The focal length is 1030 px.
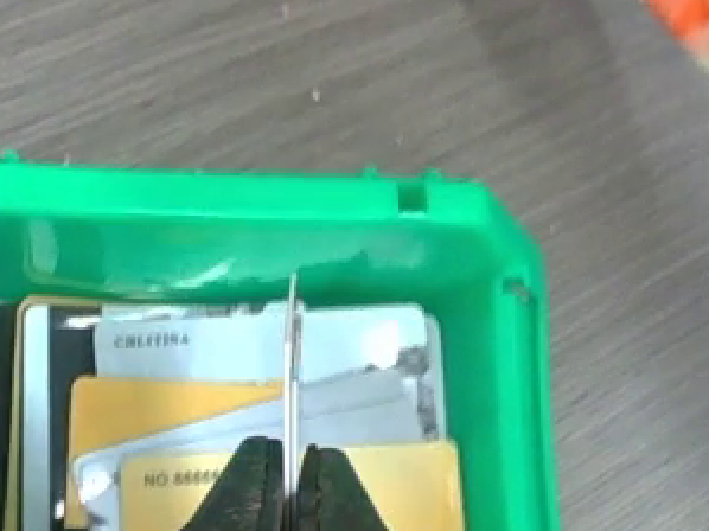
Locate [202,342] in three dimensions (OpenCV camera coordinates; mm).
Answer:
(-38, 19, 250)

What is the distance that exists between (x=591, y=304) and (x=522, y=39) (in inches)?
3.42

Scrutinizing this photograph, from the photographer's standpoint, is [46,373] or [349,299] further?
[349,299]

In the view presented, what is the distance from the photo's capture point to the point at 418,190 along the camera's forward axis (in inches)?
8.68

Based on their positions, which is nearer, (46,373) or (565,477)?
(46,373)

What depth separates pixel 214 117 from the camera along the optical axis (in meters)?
0.293

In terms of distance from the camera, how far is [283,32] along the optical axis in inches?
12.08

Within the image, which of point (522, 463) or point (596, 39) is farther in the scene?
point (596, 39)

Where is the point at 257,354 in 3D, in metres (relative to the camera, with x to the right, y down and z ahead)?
(-0.024, 0.022, 0.252)

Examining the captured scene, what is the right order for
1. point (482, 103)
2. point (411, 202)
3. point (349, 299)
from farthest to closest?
point (482, 103)
point (349, 299)
point (411, 202)

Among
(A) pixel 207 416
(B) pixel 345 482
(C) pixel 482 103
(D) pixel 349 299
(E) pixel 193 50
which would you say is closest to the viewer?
(B) pixel 345 482

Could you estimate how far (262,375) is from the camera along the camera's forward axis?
0.251 meters

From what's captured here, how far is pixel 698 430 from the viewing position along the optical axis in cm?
31.7

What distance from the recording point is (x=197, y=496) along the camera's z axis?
0.238 m

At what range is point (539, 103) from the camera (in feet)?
1.078

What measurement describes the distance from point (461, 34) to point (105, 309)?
147 mm

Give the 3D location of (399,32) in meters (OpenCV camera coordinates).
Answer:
(0.013, -0.070, 0.319)

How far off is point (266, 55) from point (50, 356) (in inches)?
4.45

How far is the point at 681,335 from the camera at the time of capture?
0.324 metres

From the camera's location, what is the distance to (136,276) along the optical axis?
0.235 m

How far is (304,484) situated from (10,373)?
14.7 cm

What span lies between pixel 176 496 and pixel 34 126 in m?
0.109

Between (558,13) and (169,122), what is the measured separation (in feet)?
0.439
